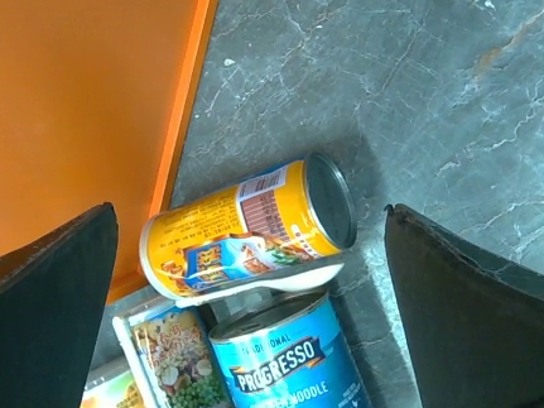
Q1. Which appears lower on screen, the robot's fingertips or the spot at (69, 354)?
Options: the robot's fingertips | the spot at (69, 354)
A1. the spot at (69, 354)

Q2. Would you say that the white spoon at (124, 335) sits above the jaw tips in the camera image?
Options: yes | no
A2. no

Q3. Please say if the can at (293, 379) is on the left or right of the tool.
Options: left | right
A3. right

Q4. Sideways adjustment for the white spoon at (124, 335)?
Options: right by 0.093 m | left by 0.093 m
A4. left by 0.093 m

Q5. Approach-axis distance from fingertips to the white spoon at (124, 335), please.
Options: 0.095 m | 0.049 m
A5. 0.049 m

